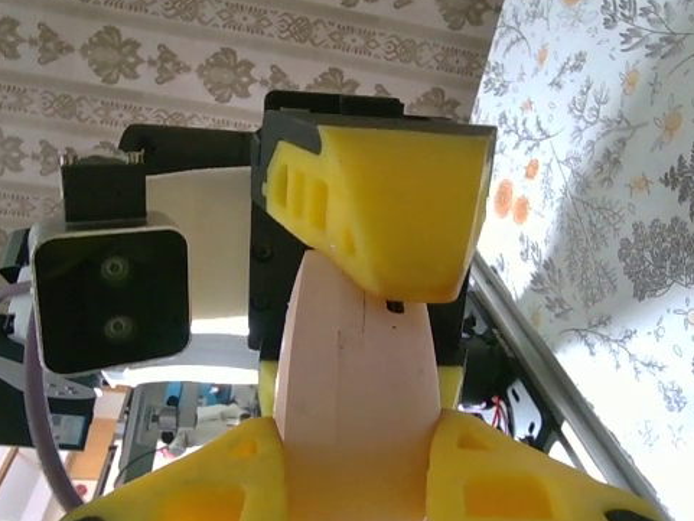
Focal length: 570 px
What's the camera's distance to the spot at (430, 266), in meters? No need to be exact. Close to 0.10 meters.
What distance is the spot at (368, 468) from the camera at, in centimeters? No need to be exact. It's 8 centimeters away.
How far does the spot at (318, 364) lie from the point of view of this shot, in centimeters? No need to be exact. The depth is 9 centimeters.
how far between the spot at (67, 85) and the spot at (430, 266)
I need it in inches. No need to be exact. Just about 28 inches.
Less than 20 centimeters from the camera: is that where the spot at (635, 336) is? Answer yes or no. no
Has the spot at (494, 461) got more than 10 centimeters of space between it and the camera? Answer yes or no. no
